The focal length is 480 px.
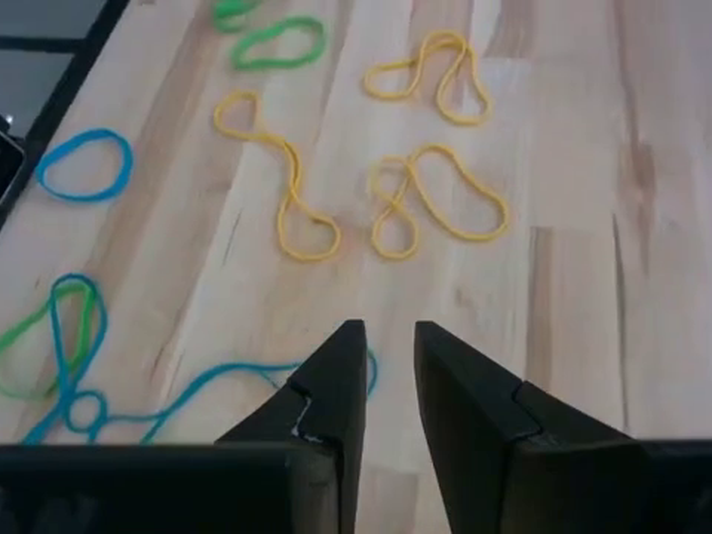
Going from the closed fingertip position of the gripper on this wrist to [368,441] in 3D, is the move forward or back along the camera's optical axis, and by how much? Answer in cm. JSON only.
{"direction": "forward", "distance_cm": 11.4}

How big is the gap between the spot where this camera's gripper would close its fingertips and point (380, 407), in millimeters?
130

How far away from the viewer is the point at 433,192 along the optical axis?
27.9 centimetres

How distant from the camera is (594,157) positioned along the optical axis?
0.279 m

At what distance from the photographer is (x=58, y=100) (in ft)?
1.126

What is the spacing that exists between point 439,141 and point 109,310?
0.215 m

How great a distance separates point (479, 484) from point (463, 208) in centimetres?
21.8

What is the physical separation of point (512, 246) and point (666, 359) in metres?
0.089

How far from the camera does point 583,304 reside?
0.242 metres

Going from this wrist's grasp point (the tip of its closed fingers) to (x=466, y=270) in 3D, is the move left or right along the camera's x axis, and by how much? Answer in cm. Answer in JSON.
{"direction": "right", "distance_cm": 4.9}

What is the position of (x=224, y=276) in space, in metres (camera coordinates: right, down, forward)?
(-0.073, 0.005, 0.268)

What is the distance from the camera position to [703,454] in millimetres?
35

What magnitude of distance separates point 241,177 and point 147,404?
0.461 feet

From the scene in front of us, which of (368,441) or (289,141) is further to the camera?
(289,141)

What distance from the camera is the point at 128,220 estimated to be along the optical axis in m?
0.291

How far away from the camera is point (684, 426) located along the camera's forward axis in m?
0.213

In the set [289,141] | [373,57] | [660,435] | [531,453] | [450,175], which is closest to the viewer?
[531,453]

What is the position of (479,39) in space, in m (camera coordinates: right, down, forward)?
(0.085, -0.156, 0.330)

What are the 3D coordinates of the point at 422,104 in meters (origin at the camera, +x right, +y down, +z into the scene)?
(0.042, -0.104, 0.309)

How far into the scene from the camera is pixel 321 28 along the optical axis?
13.75 inches

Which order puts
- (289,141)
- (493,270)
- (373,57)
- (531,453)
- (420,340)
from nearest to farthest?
(531,453)
(420,340)
(493,270)
(289,141)
(373,57)

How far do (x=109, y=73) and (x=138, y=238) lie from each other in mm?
150

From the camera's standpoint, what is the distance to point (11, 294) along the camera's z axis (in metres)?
0.276

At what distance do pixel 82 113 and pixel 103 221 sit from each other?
0.323 feet

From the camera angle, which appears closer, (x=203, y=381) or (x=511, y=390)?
(x=511, y=390)

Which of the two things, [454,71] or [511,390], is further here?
[454,71]

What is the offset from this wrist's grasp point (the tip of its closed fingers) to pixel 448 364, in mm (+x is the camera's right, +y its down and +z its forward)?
(6, -1, -27)
